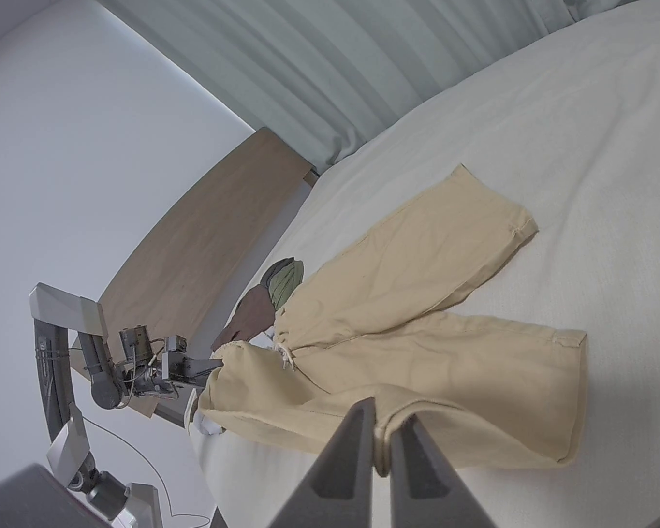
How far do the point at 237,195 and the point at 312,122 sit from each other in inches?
21.51

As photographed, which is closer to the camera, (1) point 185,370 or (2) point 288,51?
(1) point 185,370

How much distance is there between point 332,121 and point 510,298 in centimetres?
133.8

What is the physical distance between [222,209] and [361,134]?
79.4 centimetres

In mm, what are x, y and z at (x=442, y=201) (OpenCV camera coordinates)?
(168, -97, 349)

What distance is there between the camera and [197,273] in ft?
3.415

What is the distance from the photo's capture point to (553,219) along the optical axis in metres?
0.178

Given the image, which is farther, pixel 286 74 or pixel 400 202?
pixel 286 74

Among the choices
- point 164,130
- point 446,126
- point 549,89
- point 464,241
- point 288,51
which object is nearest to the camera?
point 464,241

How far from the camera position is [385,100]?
1036mm

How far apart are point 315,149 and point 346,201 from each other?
77.2cm

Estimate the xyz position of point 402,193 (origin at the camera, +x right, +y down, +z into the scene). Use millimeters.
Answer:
(145, -146, 491)

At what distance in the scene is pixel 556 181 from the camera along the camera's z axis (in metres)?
0.200

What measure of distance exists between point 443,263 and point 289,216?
118.5cm

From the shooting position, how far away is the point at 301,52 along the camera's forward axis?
3.246 feet

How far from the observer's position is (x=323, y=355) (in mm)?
324

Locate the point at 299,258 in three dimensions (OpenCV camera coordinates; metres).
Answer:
(-0.091, -0.016, 0.753)

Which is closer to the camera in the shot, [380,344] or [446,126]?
[380,344]

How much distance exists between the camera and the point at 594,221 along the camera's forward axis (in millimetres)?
139

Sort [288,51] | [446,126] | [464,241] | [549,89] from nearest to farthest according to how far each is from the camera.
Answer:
[464,241]
[549,89]
[446,126]
[288,51]

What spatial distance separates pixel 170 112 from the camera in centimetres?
117.7

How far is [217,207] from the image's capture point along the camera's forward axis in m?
1.168

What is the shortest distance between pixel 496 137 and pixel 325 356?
454mm
